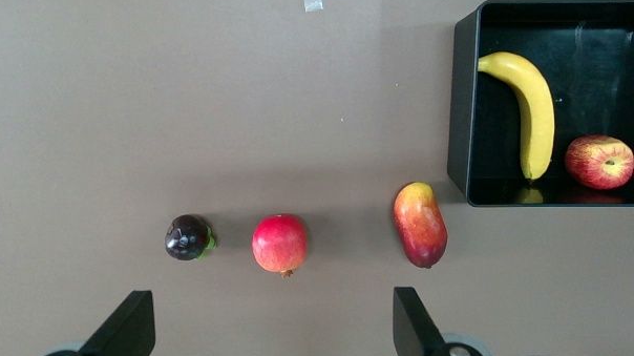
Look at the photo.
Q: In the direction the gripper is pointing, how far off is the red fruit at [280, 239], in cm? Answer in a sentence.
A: The gripper's remaining advance to be level with the red fruit at [280, 239] is 36.7 centimetres.
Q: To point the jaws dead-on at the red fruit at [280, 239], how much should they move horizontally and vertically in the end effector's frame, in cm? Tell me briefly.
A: You'd move 1.8 centimetres left and 9.7 centimetres down.
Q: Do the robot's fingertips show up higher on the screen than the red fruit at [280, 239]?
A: No.
